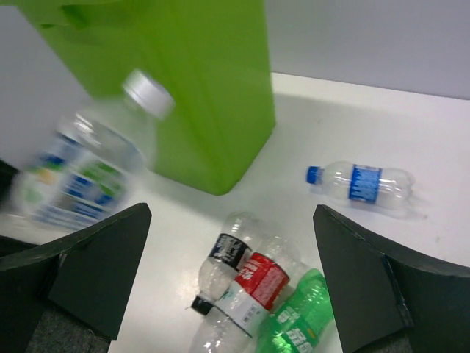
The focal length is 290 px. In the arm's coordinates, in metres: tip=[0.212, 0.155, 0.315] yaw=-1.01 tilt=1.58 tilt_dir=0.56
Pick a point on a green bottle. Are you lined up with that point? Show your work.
Green bottle: at (292, 330)
Going straight down, the gripper lands at: (288, 327)
Error right in the picture ≈ 0.005 m
Error up in the picture ≈ -0.004 m
Picture right, in the arm's axes = (cos(yaw), sin(yaw)) = (cos(-1.01), sin(-1.01)) = (0.532, -0.847)
Picture up, in the arm's axes = (-sin(yaw), cos(yaw)) = (0.847, 0.532)
Move = error right · picture right + error up · picture up = 0.005 · (0.532, -0.847) + (-0.004) · (0.847, 0.532) = (-0.001, -0.006) m
New position = tip + move = (0.212, 0.155) + (-0.001, -0.006) = (0.211, 0.149) m
Distance to move = √((-0.001)² + (-0.006)²) = 0.006 m
Lined up (within 0.02 m)? 0.006 < 0.02, so yes
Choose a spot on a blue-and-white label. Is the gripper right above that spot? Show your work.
Blue-and-white label: at (366, 176)
Going straight down, the gripper lands at: (288, 327)
Error right in the picture ≈ 0.136 m
Error up in the picture ≈ 0.199 m
Picture right, in the arm's axes = (cos(yaw), sin(yaw)) = (cos(-1.01), sin(-1.01)) = (0.532, -0.847)
Picture up, in the arm's axes = (-sin(yaw), cos(yaw)) = (0.847, 0.532)
Move = error right · picture right + error up · picture up = 0.136 · (0.532, -0.847) + 0.199 · (0.847, 0.532) = (0.241, -0.009) m
New position = tip + move = (0.212, 0.155) + (0.241, -0.009) = (0.453, 0.146) m
Distance to move = √(0.241² + (-0.009)²) = 0.241 m
Lined up (within 0.02 m)? 0.241 ≥ 0.02, so no
